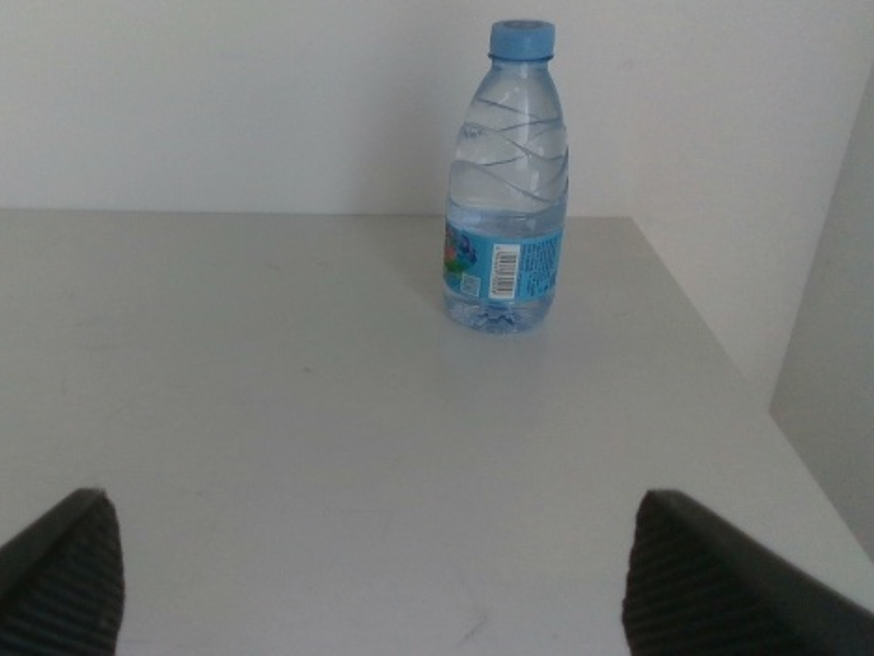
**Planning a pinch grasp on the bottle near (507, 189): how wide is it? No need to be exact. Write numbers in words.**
six centimetres

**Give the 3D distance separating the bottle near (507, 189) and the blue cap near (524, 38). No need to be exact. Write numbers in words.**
seven centimetres

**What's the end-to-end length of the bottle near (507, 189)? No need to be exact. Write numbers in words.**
seventeen centimetres

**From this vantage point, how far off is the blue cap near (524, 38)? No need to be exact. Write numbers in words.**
forty-two centimetres

